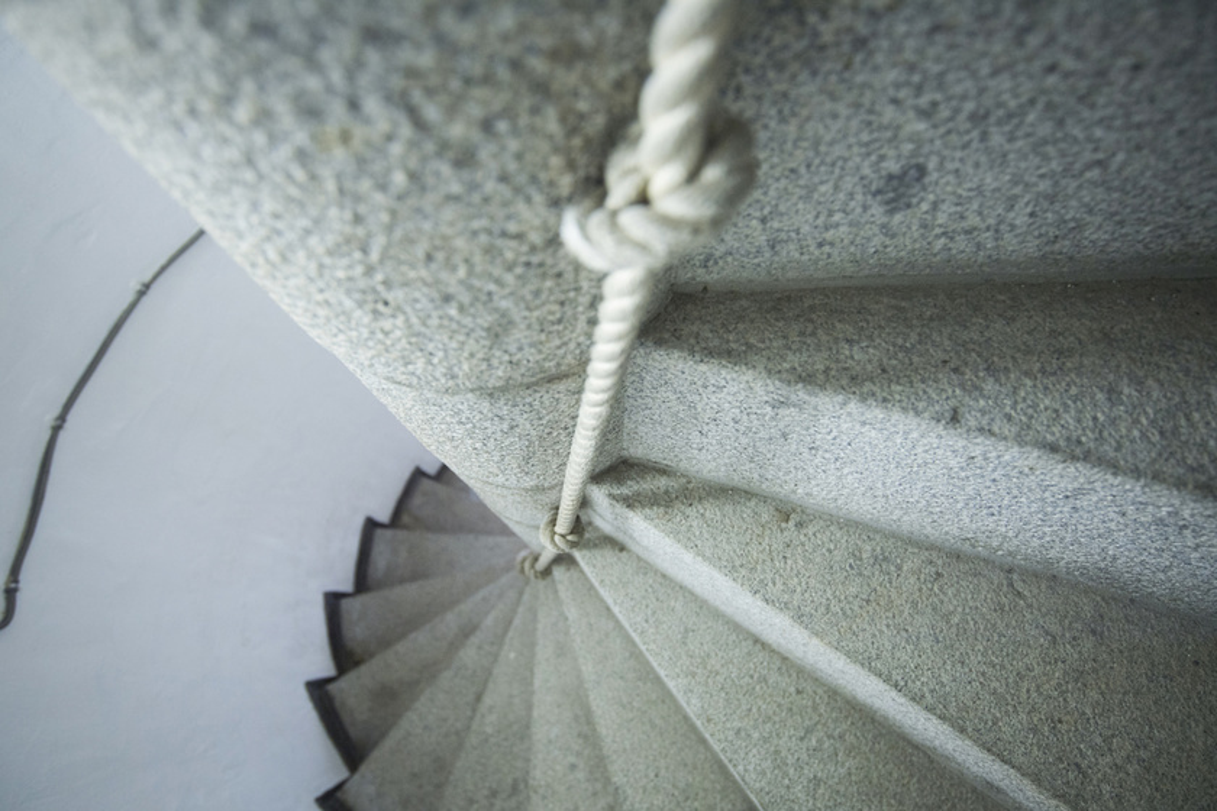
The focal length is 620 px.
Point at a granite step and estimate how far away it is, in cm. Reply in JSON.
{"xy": [402, 674], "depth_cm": 188.2}
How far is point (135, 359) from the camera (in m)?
1.497
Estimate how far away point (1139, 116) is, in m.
0.533
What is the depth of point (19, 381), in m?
1.276
